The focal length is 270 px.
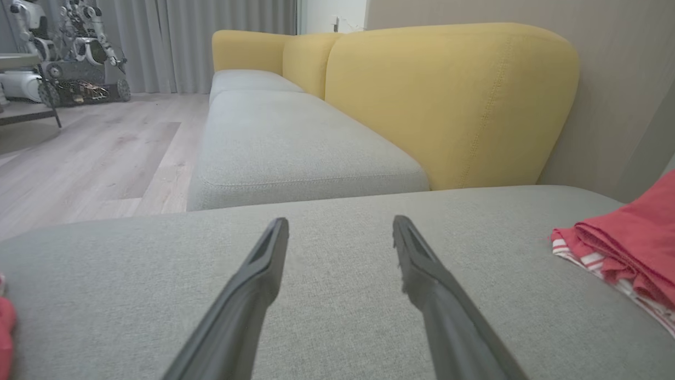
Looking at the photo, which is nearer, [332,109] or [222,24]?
[332,109]

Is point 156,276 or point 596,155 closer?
point 156,276

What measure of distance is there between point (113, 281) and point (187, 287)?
0.234 feet

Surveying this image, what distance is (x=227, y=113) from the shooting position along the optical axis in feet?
3.04

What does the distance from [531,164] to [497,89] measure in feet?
0.82

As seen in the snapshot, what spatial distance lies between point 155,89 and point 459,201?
372.6 cm

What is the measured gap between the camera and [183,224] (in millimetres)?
328

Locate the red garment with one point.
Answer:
[640,240]

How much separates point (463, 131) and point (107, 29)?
12.273ft

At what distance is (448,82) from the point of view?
66.9cm

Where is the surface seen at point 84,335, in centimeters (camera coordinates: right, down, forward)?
(-19.0, 10.9, 18.6)

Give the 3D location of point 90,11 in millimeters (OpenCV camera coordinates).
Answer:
(-2216, -1607, 2325)

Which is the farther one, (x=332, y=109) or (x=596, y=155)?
(x=332, y=109)

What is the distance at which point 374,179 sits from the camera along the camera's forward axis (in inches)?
24.12

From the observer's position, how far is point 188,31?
117.58 inches

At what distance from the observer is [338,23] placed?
6.795 ft

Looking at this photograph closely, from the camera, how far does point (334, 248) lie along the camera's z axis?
295 millimetres

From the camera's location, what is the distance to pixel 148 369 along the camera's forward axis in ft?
0.56
